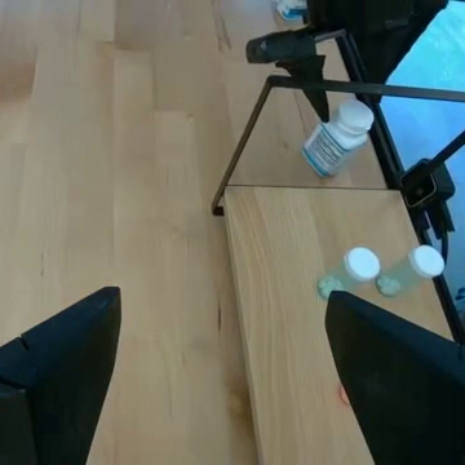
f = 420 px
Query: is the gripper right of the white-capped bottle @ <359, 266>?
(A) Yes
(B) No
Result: (B) No
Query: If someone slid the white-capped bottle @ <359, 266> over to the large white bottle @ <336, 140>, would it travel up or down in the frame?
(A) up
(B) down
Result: (A) up
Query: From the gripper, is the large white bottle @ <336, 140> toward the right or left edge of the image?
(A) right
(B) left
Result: (A) right
